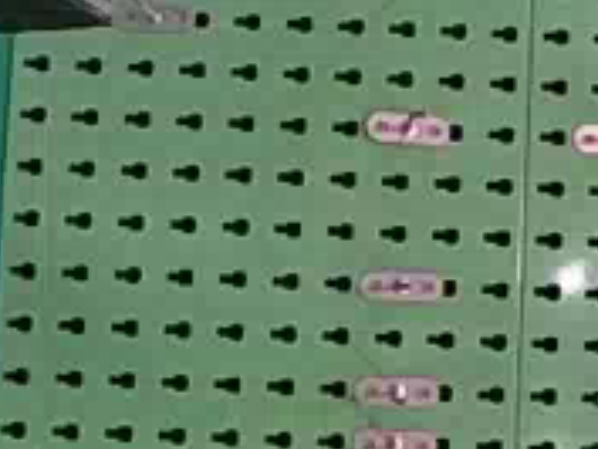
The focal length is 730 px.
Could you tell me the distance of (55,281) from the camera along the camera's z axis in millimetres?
742

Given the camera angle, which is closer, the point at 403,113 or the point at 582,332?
the point at 582,332

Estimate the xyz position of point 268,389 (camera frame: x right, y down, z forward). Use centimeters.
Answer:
(-2.7, 15.8, 70.6)

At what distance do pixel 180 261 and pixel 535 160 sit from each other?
13.81 inches

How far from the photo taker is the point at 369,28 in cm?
71.7

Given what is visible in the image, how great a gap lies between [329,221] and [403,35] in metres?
0.21

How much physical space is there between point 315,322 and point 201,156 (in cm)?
19.2

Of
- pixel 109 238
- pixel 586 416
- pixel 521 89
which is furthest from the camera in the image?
pixel 109 238

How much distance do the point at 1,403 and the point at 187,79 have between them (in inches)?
13.82

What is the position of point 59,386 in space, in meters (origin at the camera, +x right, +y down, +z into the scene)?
(-0.219, 0.153, 0.731)

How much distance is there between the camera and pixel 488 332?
0.67 metres

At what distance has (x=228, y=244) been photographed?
71.8 cm

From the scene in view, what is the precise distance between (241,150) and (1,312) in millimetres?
271

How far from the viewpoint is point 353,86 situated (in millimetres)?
714

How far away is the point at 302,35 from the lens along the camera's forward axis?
72.7 cm

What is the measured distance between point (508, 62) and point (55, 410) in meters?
0.54

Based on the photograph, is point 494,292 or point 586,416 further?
point 494,292

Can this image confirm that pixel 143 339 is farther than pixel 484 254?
Yes

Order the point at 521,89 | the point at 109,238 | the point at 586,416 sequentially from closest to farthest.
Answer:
1. the point at 586,416
2. the point at 521,89
3. the point at 109,238

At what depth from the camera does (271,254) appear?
71.0cm

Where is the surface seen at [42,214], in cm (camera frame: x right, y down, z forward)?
(-23.6, -0.8, 75.2)

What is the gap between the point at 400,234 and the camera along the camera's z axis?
0.72 meters

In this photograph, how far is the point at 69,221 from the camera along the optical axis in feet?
2.50
